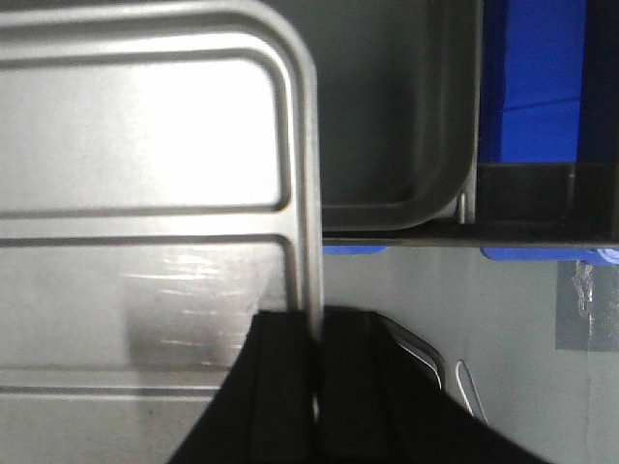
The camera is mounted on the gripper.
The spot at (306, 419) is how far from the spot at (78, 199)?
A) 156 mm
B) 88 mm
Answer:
B
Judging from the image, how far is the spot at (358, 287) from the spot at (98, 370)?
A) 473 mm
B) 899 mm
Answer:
B
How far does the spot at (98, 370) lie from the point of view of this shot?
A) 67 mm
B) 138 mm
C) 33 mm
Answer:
B
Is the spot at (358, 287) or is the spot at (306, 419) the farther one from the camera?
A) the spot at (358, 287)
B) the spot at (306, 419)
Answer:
A
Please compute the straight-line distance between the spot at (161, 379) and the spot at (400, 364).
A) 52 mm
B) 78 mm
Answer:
B
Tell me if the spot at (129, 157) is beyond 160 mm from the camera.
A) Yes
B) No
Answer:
B
